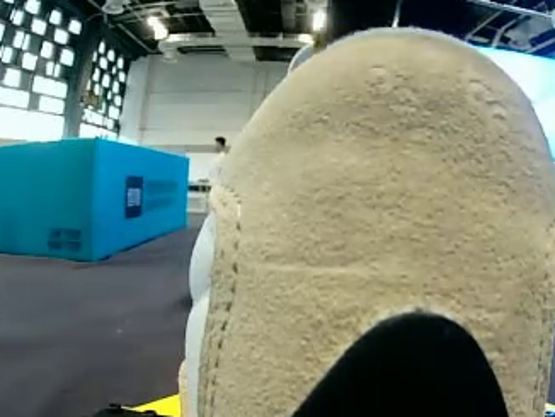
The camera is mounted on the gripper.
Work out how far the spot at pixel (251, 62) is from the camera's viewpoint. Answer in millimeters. roughly 6213mm
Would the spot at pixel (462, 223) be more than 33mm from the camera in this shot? yes
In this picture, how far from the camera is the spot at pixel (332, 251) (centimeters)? roughly 5.2cm
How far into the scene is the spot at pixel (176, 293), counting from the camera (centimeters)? roughly 29.5cm
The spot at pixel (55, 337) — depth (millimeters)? roughly 185mm
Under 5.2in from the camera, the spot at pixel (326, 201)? yes
